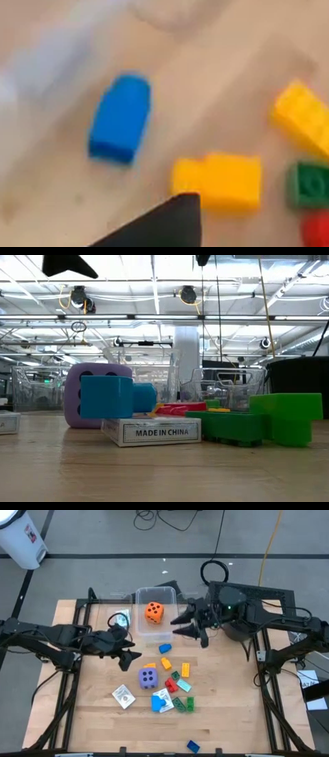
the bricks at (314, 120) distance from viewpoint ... 40.2 centimeters
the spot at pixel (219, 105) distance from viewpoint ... 41.7 centimeters
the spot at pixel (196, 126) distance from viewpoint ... 40.6 centimeters
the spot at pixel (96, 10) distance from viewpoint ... 25.7 centimeters
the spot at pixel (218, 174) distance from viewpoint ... 35.8 centimeters
